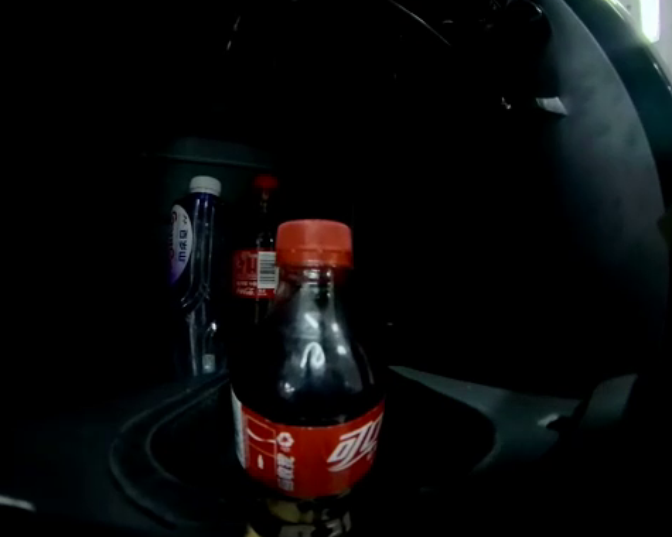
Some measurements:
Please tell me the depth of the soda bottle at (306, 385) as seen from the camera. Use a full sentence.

Measured from the camera, the soda bottle at (306, 385) is 6 centimeters away.

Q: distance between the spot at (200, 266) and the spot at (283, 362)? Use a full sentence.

The distance of the spot at (200, 266) from the spot at (283, 362) is about 15 centimeters.

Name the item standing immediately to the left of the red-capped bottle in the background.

A white-capped bottle

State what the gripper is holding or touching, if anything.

No gripper fingers are clearly visible, so it can't be told whether anything is being held or touched.

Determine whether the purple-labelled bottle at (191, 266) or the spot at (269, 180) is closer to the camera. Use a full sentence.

Of the purple-labelled bottle at (191, 266) and the spot at (269, 180), the one in front from the camera's view is the purple-labelled bottle at (191, 266).

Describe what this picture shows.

A dark scene shows a red-capped bottle of dark liquid with a red label in front, with another red-capped bottle and a white-capped bottle standing behind it.

